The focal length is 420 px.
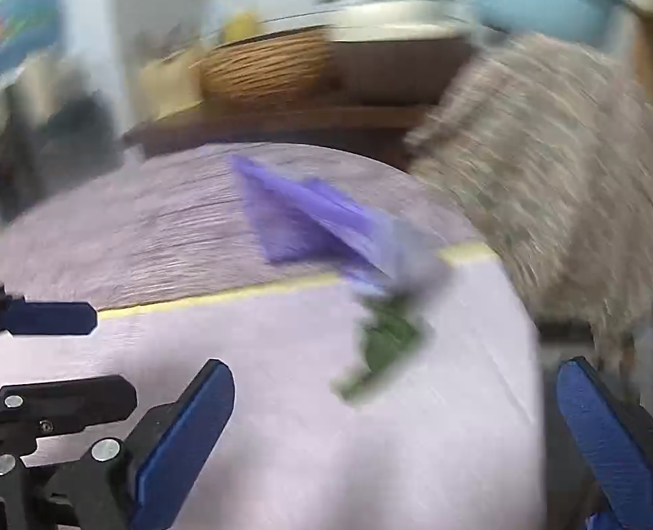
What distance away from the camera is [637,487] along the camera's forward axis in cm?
5.7

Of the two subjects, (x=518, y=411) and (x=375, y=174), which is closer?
(x=518, y=411)

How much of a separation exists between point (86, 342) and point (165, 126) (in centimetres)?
74.0

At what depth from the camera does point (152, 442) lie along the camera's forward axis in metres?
0.08

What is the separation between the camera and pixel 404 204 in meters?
0.38

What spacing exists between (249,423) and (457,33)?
0.67 m

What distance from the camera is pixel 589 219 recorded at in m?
0.64

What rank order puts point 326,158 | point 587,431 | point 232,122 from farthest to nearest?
1. point 232,122
2. point 326,158
3. point 587,431

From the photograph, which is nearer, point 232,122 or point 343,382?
point 343,382

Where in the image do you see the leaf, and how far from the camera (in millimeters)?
(385,349), 236 millimeters

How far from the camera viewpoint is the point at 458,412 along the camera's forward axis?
0.20 meters

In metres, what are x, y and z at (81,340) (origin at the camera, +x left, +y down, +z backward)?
(0.207, 0.064, -0.303)

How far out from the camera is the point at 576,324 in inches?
34.27

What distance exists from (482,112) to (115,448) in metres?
0.69

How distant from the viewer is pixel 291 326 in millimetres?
280

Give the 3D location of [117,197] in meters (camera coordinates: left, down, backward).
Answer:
(0.300, -0.089, -0.536)

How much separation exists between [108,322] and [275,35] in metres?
0.95

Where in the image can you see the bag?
(322, 228)

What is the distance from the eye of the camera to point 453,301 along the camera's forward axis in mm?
270
